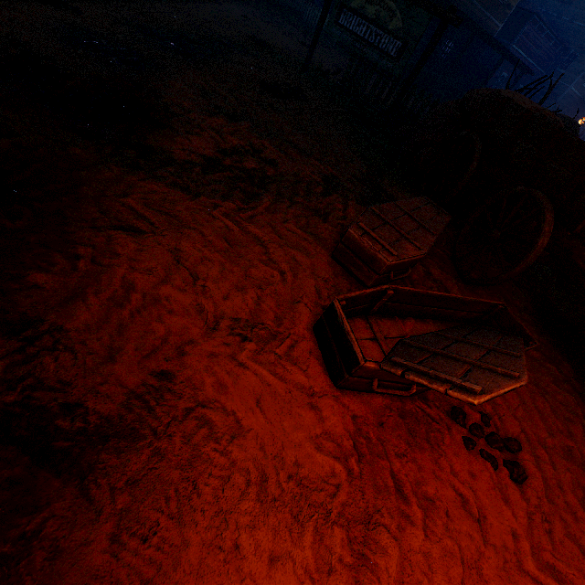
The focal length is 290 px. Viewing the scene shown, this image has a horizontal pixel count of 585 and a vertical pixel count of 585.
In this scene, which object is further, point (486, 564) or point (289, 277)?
point (289, 277)

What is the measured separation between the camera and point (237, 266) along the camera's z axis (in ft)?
7.48

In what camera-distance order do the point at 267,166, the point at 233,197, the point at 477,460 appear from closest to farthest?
the point at 477,460 < the point at 233,197 < the point at 267,166

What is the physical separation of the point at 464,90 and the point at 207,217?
28.0 meters

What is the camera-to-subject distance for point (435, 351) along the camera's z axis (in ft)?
6.18

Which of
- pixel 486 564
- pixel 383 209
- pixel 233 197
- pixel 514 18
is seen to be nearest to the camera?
pixel 486 564

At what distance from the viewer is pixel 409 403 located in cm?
203

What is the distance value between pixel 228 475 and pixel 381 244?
2.03 m

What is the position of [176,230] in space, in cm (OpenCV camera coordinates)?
(-90, -48, 228)

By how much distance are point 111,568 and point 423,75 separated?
923 inches

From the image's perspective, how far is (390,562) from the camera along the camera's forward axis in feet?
4.48

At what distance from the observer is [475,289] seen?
3.61 m

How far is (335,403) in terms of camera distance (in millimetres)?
1803

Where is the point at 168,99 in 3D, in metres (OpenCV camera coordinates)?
(-1.42, -2.22, 3.35)

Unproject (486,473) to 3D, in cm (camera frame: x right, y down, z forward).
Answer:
(126, 117, 190)

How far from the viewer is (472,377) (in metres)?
1.55

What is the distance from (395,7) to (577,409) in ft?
26.1

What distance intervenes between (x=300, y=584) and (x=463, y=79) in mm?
30053

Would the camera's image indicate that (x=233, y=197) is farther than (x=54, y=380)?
Yes

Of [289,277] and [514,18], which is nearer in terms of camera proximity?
[289,277]

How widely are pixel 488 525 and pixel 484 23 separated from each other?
30545 mm

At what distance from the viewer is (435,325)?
275 centimetres

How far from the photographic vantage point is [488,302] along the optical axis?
272 cm
